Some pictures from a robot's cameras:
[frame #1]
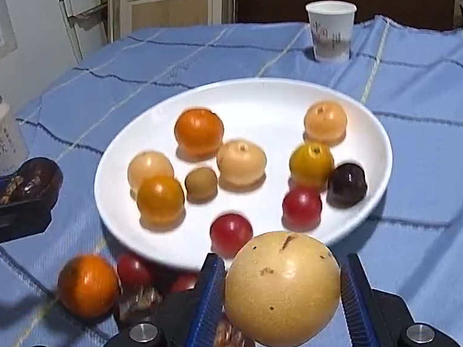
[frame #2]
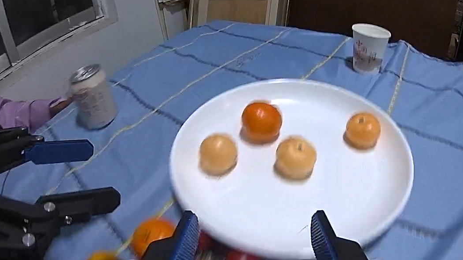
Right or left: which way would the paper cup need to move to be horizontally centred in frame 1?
Left

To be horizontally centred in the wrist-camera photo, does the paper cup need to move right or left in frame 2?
Left

